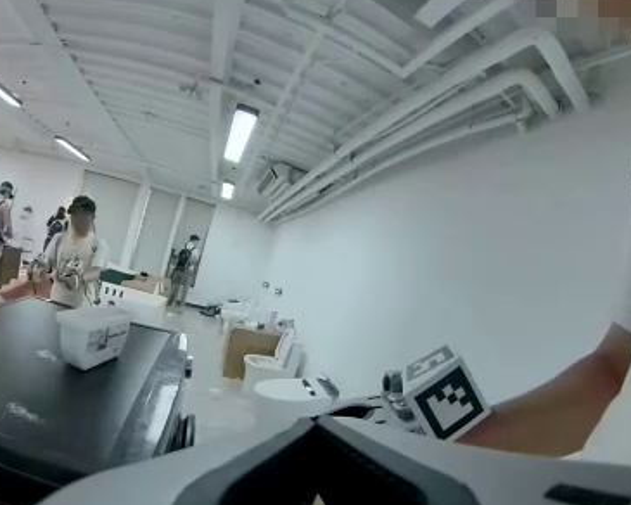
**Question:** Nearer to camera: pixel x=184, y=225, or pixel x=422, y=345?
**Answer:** Pixel x=422, y=345.

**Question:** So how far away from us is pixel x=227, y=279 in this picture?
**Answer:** 4.42m.

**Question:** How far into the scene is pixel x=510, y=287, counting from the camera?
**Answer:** 1.05m.

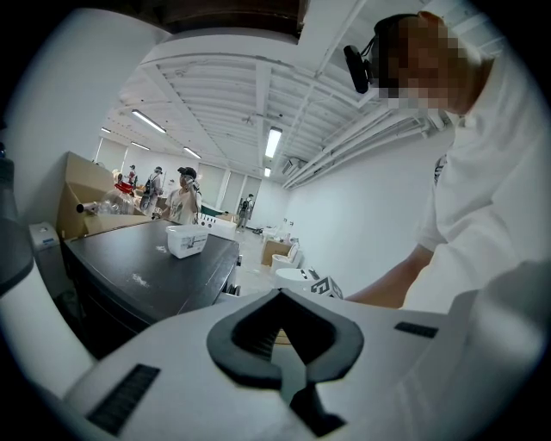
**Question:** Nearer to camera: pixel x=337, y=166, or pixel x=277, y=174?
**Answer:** Pixel x=337, y=166.

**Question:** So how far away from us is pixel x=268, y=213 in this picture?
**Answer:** 4.59m.

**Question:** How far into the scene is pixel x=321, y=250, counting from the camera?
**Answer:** 2.16m.

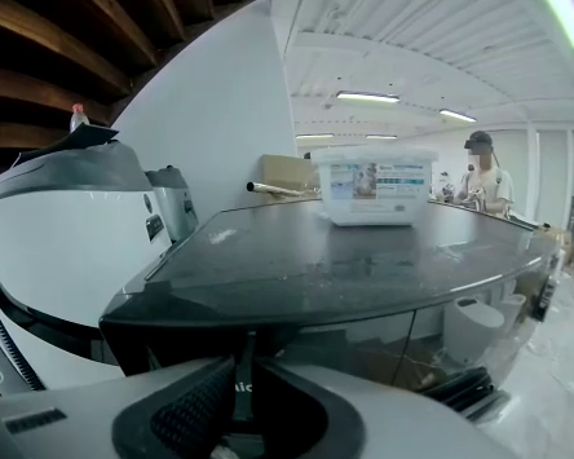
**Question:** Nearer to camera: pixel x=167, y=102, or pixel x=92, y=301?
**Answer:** Pixel x=92, y=301.

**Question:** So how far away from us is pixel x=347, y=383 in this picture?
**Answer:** 0.06m.

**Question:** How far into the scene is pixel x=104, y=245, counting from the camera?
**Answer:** 0.25m.

